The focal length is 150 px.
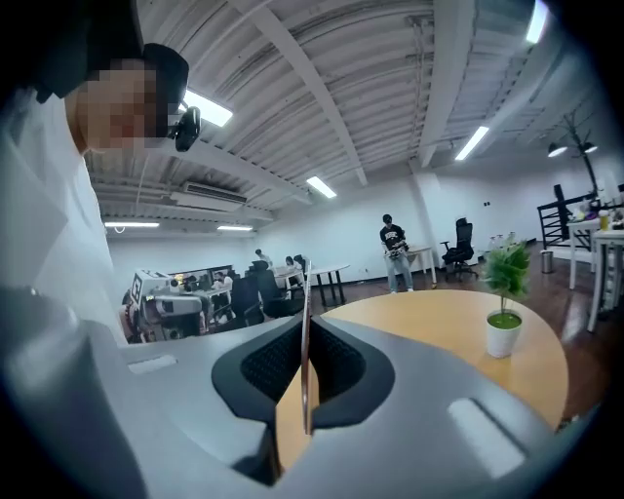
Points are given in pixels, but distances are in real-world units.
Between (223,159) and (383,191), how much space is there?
12.658ft

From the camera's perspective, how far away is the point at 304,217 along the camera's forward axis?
4875 millimetres

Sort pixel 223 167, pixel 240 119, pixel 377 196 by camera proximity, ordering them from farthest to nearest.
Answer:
pixel 377 196 → pixel 223 167 → pixel 240 119

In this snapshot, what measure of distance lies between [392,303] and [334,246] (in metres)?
3.697

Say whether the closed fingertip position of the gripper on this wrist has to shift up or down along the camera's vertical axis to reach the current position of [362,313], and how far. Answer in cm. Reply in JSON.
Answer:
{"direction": "down", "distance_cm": 32.1}

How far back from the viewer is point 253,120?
5.294 ft

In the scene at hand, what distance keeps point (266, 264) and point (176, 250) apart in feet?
12.792

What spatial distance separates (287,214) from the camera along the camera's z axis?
203.78 inches

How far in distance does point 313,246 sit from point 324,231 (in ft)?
1.954

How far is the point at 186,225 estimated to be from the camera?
12.905 feet

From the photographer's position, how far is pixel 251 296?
6.205ft

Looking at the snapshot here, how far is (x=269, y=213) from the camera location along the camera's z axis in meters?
5.369

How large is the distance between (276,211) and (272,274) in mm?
3490

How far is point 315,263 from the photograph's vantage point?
186.62 inches

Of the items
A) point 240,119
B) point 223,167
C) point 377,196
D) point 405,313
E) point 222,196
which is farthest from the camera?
point 377,196

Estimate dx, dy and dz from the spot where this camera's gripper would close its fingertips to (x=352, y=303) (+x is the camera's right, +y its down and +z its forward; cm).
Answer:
(26.6, 32.0, 78.7)

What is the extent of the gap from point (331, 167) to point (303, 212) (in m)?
1.912

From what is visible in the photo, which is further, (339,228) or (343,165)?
(339,228)

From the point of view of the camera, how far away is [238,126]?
1.631m

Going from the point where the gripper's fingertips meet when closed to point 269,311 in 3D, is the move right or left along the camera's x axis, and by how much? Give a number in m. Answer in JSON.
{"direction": "left", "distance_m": 0.625}

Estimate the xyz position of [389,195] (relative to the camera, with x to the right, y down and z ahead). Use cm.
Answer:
(213.3, -138.9, 367.6)

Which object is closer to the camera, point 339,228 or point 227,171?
point 227,171

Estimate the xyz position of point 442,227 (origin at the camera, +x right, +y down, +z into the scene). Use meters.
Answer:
(3.223, -0.450, 2.941)

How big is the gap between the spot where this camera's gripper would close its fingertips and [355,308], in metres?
0.829

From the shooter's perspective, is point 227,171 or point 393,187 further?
point 393,187

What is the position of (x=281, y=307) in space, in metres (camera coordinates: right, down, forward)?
(-0.456, 0.915, 2.056)

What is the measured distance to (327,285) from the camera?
4.387 m
